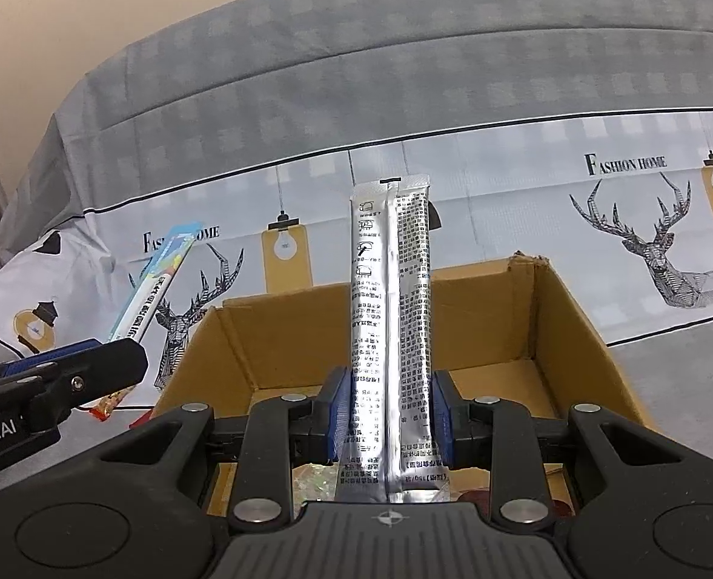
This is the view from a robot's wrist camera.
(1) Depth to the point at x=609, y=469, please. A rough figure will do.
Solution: 6 centimeters
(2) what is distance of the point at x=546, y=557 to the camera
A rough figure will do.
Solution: 5 centimeters
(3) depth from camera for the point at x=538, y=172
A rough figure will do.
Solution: 53 centimeters
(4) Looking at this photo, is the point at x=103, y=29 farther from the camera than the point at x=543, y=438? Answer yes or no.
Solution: yes
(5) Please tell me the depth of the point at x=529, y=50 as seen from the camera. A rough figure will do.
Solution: 50 centimeters
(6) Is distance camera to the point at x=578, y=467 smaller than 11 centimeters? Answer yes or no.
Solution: yes
